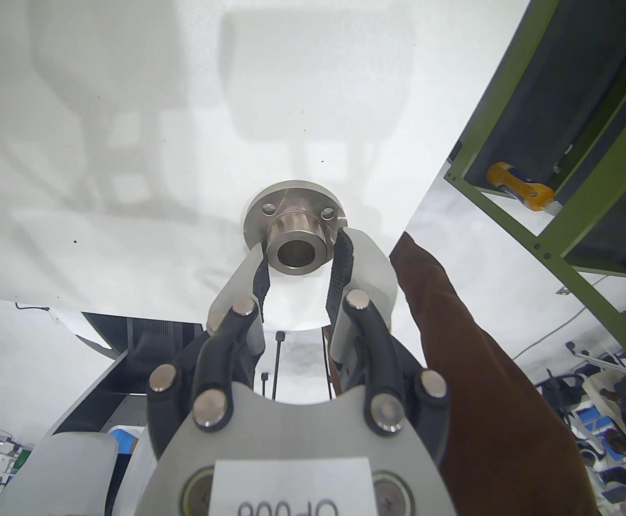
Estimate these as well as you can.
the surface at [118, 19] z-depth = 7.1 centimetres
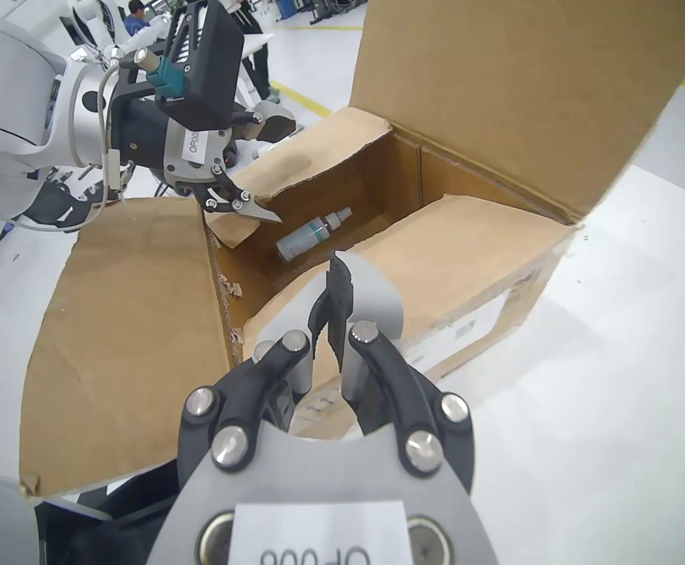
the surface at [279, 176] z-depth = 29.2 centimetres
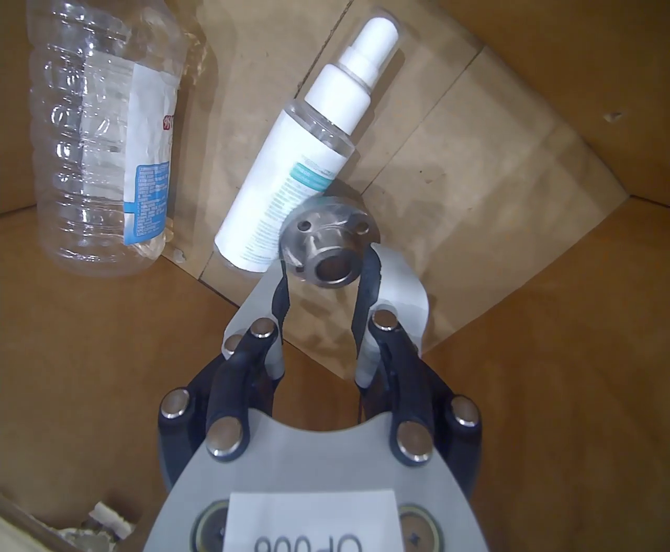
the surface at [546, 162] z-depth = 11.8 centimetres
